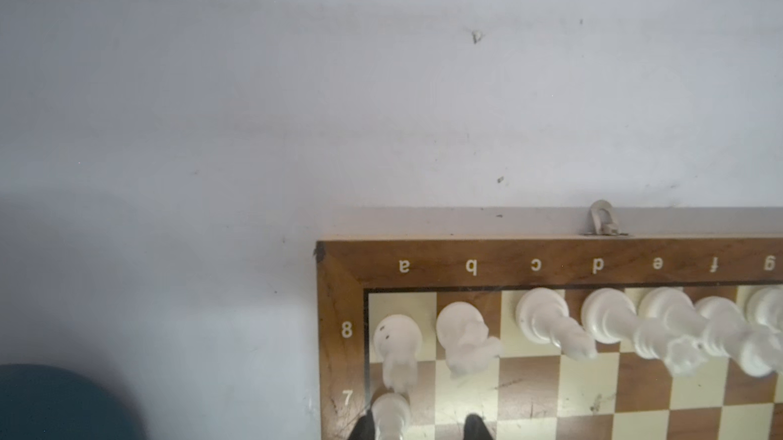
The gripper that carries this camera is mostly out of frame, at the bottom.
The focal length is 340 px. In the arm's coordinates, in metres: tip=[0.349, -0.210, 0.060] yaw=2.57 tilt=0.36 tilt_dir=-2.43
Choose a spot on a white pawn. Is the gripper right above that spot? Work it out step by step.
White pawn: at (392, 425)
Going straight down, the gripper lands at: (408, 374)
Gap right in the picture ≈ -0.007 m
Gap up in the picture ≈ -0.013 m
Picture right, in the arm's axes = (cos(yaw), sin(yaw)) = (cos(2.57), sin(2.57)) = (-0.841, 0.541)
Picture up, in the arm's axes = (-sin(yaw), cos(yaw)) = (-0.541, -0.841)
Move = gap right × picture right + gap up × picture up = -0.007 × (-0.841, 0.541) + (-0.013) × (-0.541, -0.841) = (0.013, 0.007) m
New position = tip + move = (0.349, -0.210) + (0.013, 0.007) = (0.362, -0.203) m
Distance to move = √(0.013² + 0.007²) = 0.015 m
Lined up (within 0.02 m)? 0.015 < 0.02, so yes
